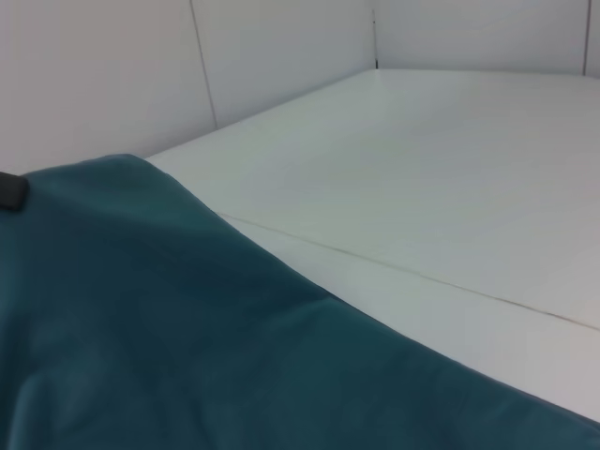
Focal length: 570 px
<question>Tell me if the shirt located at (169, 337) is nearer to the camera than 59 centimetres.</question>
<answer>yes</answer>
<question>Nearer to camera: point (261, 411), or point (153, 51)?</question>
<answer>point (261, 411)</answer>
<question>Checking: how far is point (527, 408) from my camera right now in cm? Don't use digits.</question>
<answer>twenty-nine centimetres</answer>
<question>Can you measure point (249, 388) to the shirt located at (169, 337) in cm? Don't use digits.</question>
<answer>seven centimetres</answer>
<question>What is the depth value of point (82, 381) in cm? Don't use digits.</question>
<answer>thirty-five centimetres</answer>
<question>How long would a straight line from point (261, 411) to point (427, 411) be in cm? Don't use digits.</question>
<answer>nine centimetres</answer>
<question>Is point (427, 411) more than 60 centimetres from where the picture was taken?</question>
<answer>no</answer>
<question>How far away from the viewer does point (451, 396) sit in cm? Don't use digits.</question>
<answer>thirty centimetres</answer>
